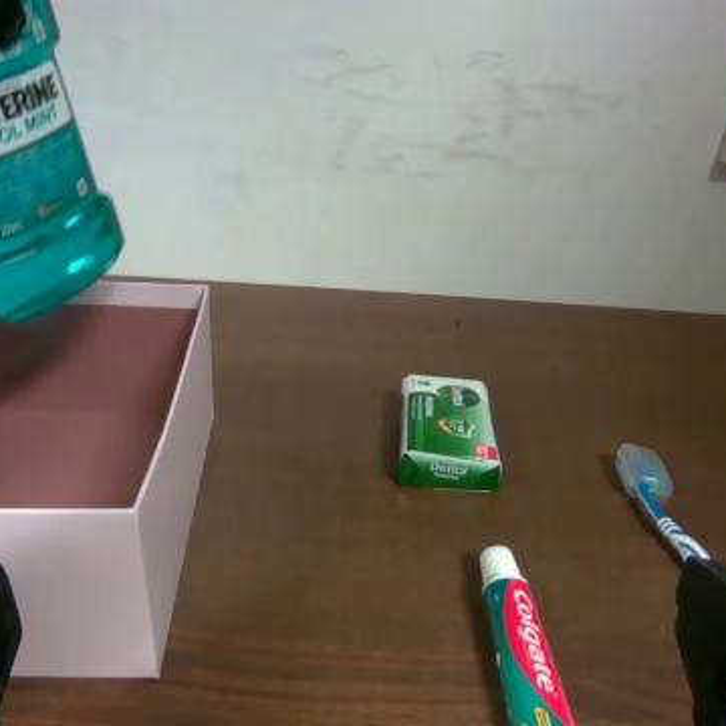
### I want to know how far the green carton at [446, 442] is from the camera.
About 14.7 in.

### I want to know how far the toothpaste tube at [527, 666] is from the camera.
About 10.1 in.

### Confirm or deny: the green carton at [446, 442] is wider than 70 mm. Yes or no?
No.

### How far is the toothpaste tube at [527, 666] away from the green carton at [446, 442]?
About 5.4 in.

